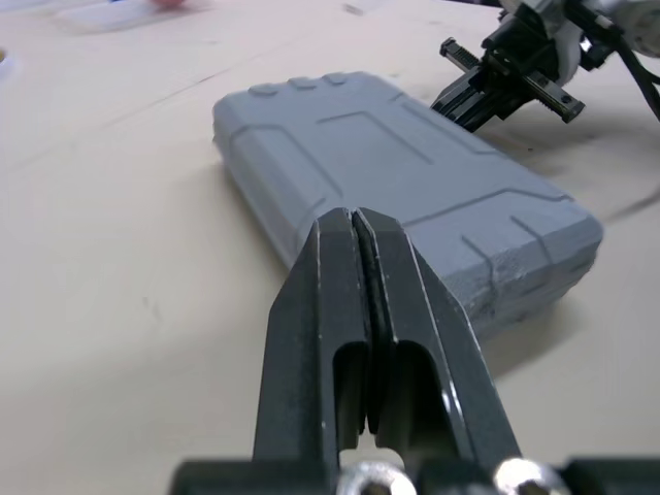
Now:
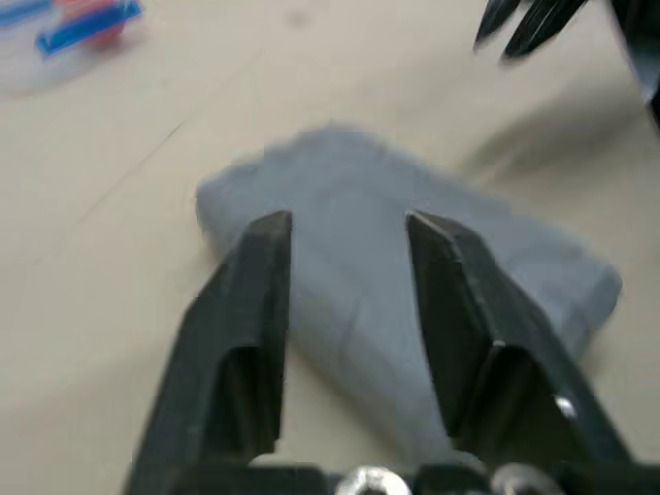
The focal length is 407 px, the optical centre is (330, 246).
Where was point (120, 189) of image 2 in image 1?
[141, 114]
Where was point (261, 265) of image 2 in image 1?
on the gripper
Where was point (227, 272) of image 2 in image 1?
on the gripper
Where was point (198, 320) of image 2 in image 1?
on the gripper
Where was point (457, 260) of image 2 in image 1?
on the gripper
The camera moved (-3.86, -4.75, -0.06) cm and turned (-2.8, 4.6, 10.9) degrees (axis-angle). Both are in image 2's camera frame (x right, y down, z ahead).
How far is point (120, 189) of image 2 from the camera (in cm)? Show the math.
In image 1: (141, 114)
Lens distortion: small
Without the rotation = (141, 114) rotated by (2.8, -4.6, -10.9) degrees = (71, 129)
Shift in y = 129 - 189 = -60 px
Pixels from centre = 129 - 246 = -117 px
Depth = (focal length * move down - pixels from centre * move ahead) / shift = (407 * (-4.75) - (-117) * (-0.06)) / (-60) = (-1933.25 - 7.02) / (-60) = -1940.27 / (-60) = 32.3 cm
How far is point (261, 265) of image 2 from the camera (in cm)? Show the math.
In image 1: it moves with the camera, so can't triangulate
Depth by eye: about 7.1 cm
